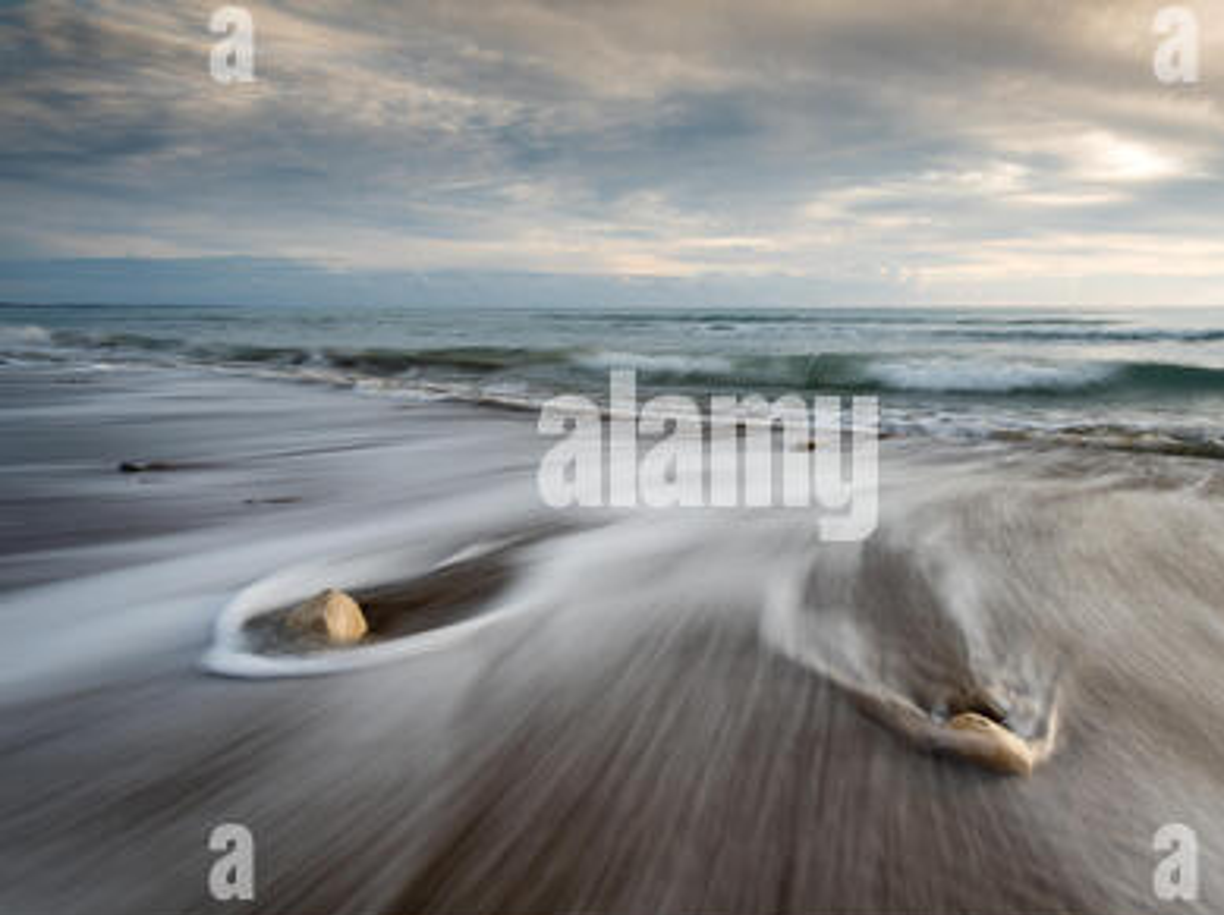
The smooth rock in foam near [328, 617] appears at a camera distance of 2.09m.
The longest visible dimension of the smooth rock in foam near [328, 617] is 0.20m.
